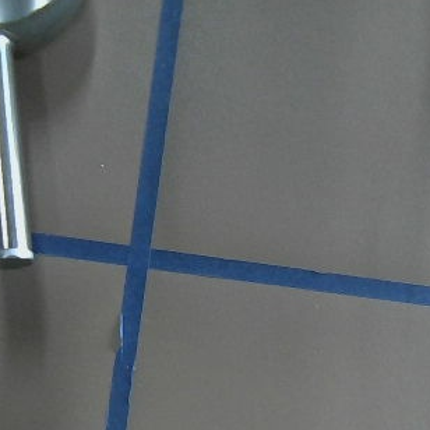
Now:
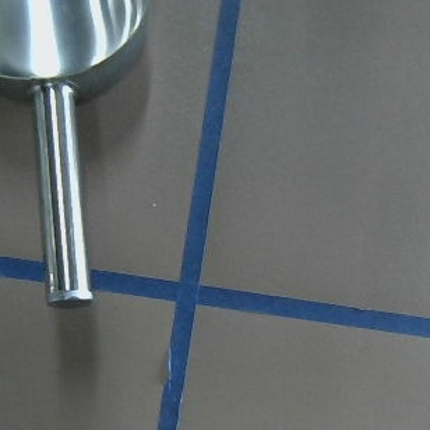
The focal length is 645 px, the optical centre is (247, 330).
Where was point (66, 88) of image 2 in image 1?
[2, 38]
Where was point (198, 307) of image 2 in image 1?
[151, 272]
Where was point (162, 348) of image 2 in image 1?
[113, 314]
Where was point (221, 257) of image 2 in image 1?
[173, 219]
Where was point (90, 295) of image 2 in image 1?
[30, 254]
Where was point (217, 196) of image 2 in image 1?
[167, 156]
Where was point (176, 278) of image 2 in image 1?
[127, 242]
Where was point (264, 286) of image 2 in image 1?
[218, 249]
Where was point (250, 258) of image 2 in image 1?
[203, 221]
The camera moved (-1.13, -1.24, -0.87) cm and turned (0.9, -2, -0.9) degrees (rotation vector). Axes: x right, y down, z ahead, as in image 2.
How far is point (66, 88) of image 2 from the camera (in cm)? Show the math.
Same point in image 1: (2, 38)
Lens distortion: small
With the camera's turn undone = (2, 38) rotated by (-0.9, 2, 0.9) degrees = (33, 50)
Parallax in y = 50 - 88 = -38 px
Pixels from centre = 50 - 330 = -280 px
Depth = (focal length · move down - pixels from centre · move ahead) / parallax = (645 · (-1.24) - (-280) · (-0.87)) / (-38) = (-799.8 - 243.6) / (-38) = -1043.4 / (-38) = 27.5 cm
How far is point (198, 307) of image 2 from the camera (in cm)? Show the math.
Same point in image 1: (151, 272)
Lens distortion: small
With the camera's turn undone = (151, 272) rotated by (-0.9, 2, 0.9) degrees = (175, 281)
Parallax in y = 281 - 307 = -26 px
Pixels from centre = 281 - 330 = -49 px
Depth = (focal length · move down - pixels from centre · move ahead) / parallax = (645 · (-1.24) - (-49) · (-0.87)) / (-26) = (-799.8 - 42.63) / (-26) = -842.43 / (-26) = 32.4 cm
